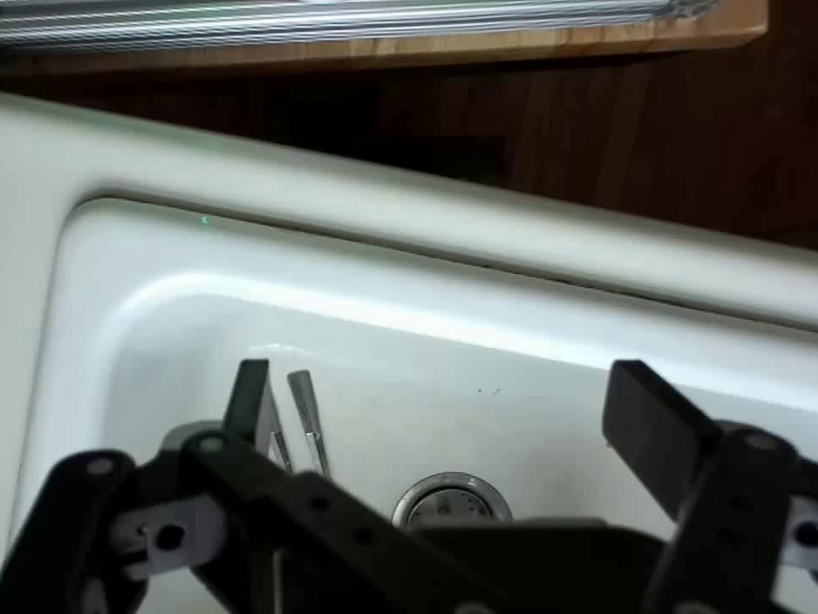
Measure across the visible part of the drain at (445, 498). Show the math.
True size ≈ 9.5 cm
Endpoints: (397, 502), (501, 494)
Apparent size = √((501 - 397)² + (502 - 494)²) = 104 px
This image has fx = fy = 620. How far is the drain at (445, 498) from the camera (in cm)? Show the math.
Distance = focal length × true size / apparent size = 620 × 9.5 / 104 = 56.6 cm
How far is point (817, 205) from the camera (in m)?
1.29
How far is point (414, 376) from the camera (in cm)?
55.5
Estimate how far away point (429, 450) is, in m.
0.56
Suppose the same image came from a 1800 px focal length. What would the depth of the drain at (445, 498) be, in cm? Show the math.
Distance = focal length × true size / apparent size = 1800 × 9.5 / 104 = 164.4 cm
